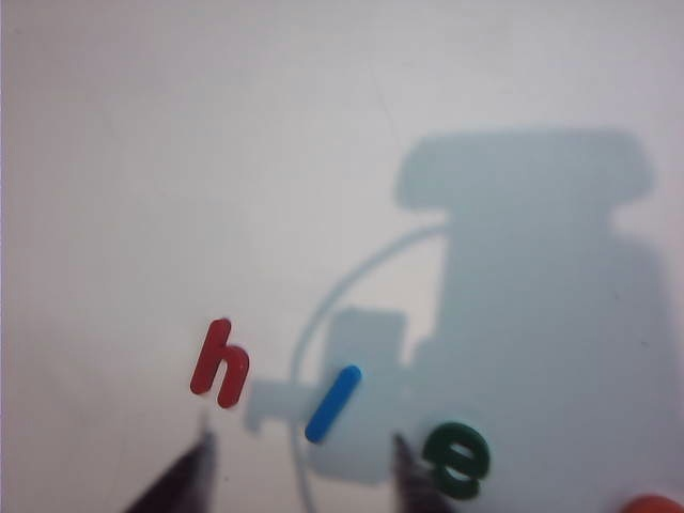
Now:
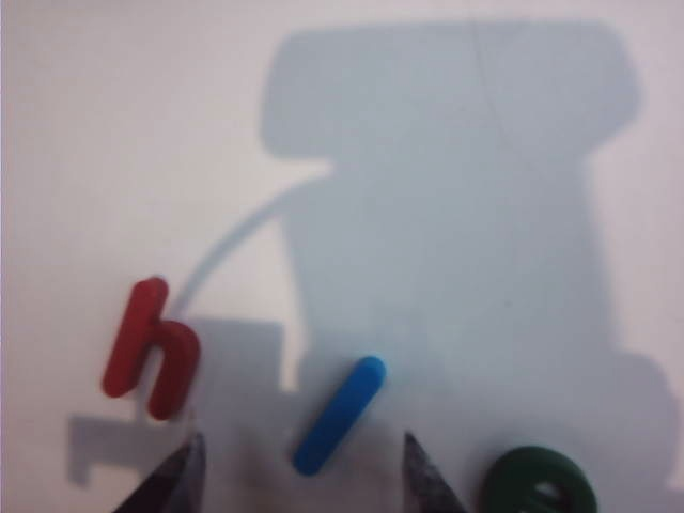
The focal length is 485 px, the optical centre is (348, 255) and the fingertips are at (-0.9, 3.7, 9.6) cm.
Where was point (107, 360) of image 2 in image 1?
[194, 371]
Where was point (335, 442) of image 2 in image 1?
[330, 422]
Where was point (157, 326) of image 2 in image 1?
[224, 348]
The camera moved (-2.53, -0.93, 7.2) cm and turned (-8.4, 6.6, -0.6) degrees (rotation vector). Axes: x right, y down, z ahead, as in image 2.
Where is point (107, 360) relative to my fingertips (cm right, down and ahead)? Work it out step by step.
Match in image 1: (194, 371)
Lens distortion: small
Without the rotation = (194, 371) rotated by (8.4, -6.6, 0.6) degrees = (134, 299)
Parallax in y = 299 − 360 = -61 px
Pixels from centre = 299 − 255 = 44 px
Depth = (focal length × move down − pixels from centre × move ahead) / parallax = (485 × (-0.93) − 44 × 7.2) / (-61) = (-451.05 − 316.8) / (-61) = -767.85 / (-61) = 12.6 cm
Right of the camera = (x − centre x) × depth / focal length = (107 − 348) × 12.6 / 485 = -6.3 cm
Down from the camera = (y − centre y) × depth / focal length = (360 − 255) × 12.6 / 485 = 2.7 cm
Offset = (right, down, depth) − fingertips = (-6.3, 2.7, 12.6) − (-0.9, 3.7, 9.6) = (-5.4, -1.0, 3.0) cm
Between the fingers? no
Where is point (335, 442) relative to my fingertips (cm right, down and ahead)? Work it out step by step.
Match in image 1: (330, 422)
Lens distortion: small
Without the rotation = (330, 422) rotated by (8.4, -6.6, 0.6) degrees = (274, 347)
Parallax in y = 347 − 442 = -95 px
Pixels from centre = 347 − 255 = 92 px
Depth = (focal length × move down − pixels from centre × move ahead) / parallax = (485 × (-0.93) − 92 × 7.2) / (-95) = (-451.05 − 662.4) / (-95) = -1113.45 / (-95) = 11.7 cm
Right of the camera = (x − centre x) × depth / focal length = (335 − 348) × 11.7 / 485 = -0.3 cm
Down from the camera = (y − centre y) × depth / focal length = (442 − 255) × 11.7 / 485 = 4.5 cm
Offset = (right, down, depth) − fingertips = (-0.3, 4.5, 11.7) − (-0.9, 3.7, 9.6) = (0.6, 0.8, 2.1) cm
Between the fingers? maybe
